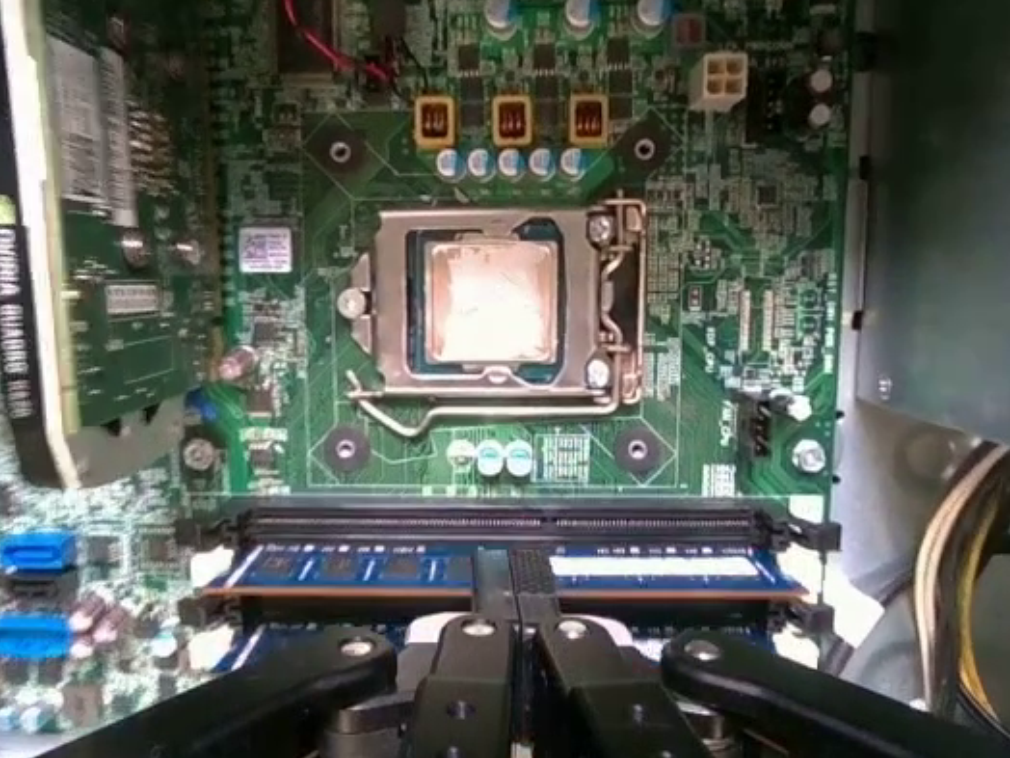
(1) How wide is the square silver processor chip, so I know how far to open the claw, in cm? Write numbers in words.
Solution: Three centimetres
(2) Distance between the motherboard @ [372, 201] and the square silver processor chip @ [492, 288] please
I need it in cm. Write numbers in words.
Solution: Four centimetres
